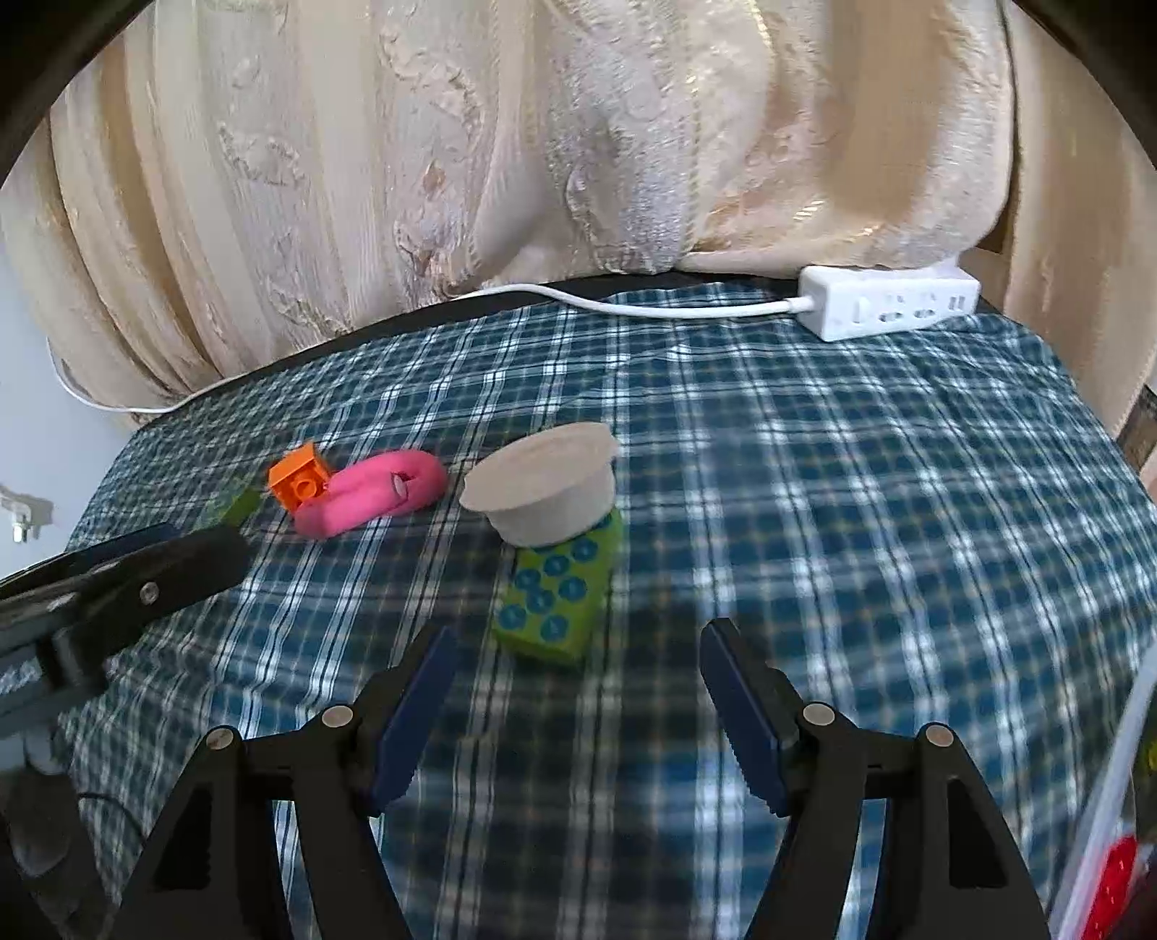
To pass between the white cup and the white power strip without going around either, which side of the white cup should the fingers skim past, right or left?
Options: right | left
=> right
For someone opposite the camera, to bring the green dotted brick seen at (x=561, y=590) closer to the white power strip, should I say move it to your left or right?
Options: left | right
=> left
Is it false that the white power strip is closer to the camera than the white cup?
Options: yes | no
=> yes
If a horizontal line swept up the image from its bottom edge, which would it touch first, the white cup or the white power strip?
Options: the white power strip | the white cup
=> the white cup
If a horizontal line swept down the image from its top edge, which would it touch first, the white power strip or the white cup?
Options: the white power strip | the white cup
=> the white power strip
